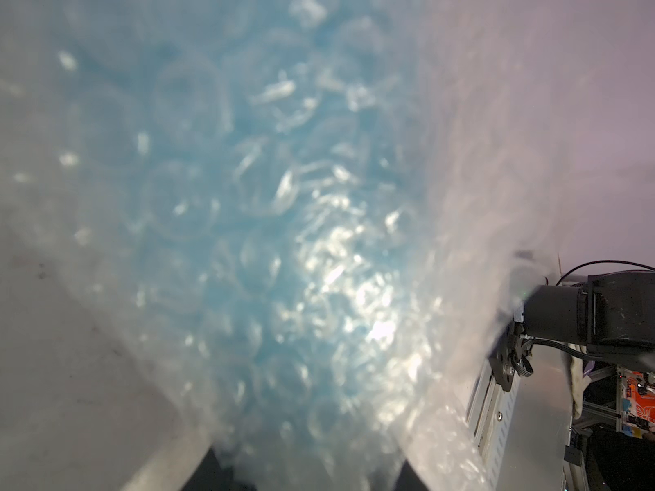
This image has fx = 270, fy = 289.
For the spot at pixel <179, 420> versus the spot at pixel <6, 402>, the deeper object is the spot at pixel <179, 420>.
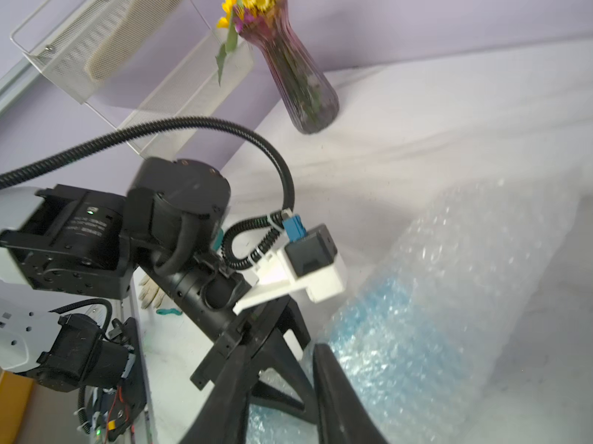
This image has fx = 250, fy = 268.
For the spot at pixel <50, 205> versus the spot at pixel <106, 408>, the deeper object is the spot at pixel <106, 408>.
